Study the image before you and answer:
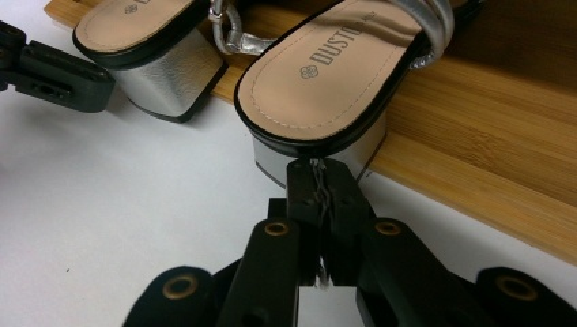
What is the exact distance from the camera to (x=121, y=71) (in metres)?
0.146

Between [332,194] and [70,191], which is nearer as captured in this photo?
[332,194]

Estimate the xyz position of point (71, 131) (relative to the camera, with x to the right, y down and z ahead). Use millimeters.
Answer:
(-151, -22, 205)

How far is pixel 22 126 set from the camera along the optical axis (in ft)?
0.714

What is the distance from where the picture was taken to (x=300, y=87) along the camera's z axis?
0.116 meters

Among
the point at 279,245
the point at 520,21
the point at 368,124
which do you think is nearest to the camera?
the point at 279,245

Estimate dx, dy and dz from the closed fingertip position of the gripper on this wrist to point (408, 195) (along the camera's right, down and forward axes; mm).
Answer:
(50, 9, 31)

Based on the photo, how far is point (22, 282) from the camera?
0.540ft

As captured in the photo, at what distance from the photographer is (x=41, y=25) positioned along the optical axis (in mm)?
267

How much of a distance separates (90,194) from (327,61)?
0.161 metres

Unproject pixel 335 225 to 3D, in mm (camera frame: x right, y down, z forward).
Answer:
(12, 16, 74)

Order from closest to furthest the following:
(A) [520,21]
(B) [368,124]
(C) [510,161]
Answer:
(B) [368,124]
(C) [510,161]
(A) [520,21]

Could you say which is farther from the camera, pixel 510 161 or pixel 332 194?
pixel 510 161

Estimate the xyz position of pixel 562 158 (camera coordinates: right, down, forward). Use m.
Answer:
(0.123, -0.002, 0.131)

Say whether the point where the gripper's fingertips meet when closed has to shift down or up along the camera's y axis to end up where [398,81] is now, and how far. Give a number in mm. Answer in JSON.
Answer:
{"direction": "up", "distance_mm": 38}

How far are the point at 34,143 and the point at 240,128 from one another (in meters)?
0.153

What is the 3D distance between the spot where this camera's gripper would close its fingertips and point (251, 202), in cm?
5.5

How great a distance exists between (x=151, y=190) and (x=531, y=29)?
0.232 m

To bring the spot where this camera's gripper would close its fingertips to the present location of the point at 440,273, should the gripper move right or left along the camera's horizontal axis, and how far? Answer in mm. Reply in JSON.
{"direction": "right", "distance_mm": 20}

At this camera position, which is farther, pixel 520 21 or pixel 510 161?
pixel 520 21

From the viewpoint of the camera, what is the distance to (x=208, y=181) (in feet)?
0.549

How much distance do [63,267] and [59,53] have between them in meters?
0.117

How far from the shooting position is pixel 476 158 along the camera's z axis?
0.455 feet

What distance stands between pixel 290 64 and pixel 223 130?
7.2cm

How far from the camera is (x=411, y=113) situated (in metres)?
0.155

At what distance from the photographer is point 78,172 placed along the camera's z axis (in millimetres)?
189
